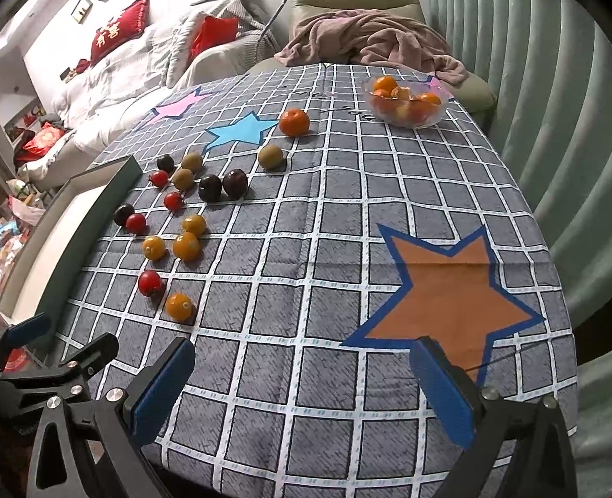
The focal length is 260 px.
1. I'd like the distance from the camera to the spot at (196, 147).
32.2 cm or so.
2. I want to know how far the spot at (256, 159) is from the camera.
28.4 cm.
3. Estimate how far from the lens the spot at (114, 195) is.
Estimated at 26.5 cm.
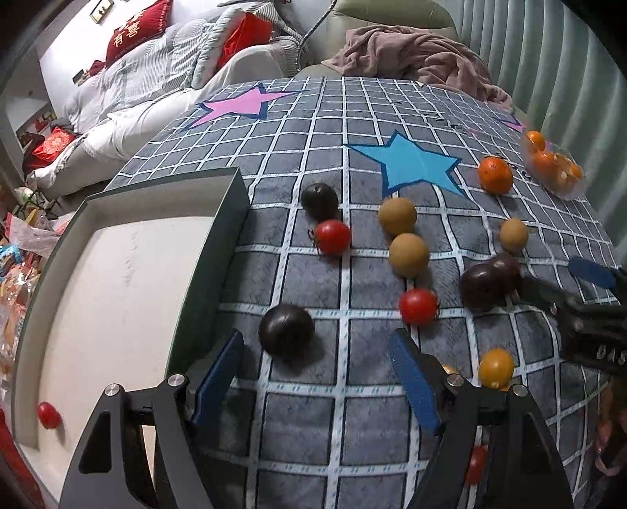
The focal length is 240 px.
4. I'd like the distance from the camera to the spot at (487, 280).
11.5 cm or so.
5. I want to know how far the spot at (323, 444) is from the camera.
9.3 cm.
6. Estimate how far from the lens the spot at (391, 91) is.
Estimated at 36.3 cm.
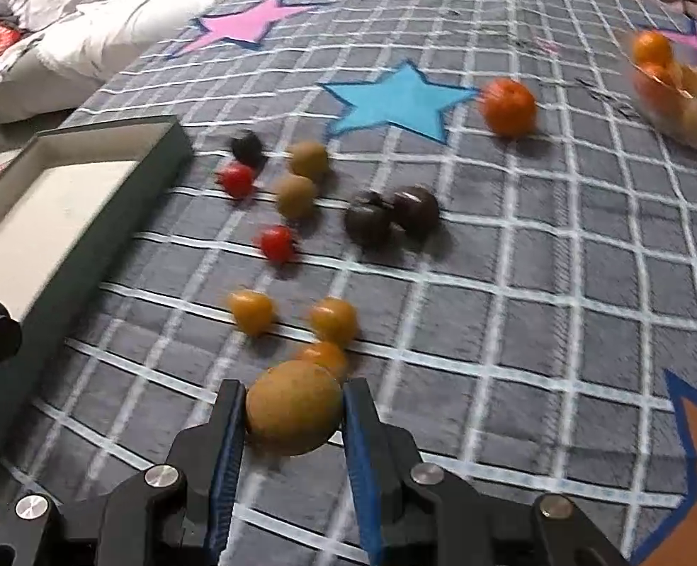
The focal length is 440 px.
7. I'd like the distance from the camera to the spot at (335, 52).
38.0 cm or so.
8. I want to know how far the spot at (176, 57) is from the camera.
46.8 cm.
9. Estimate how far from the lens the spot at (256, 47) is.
Estimated at 42.8 cm.
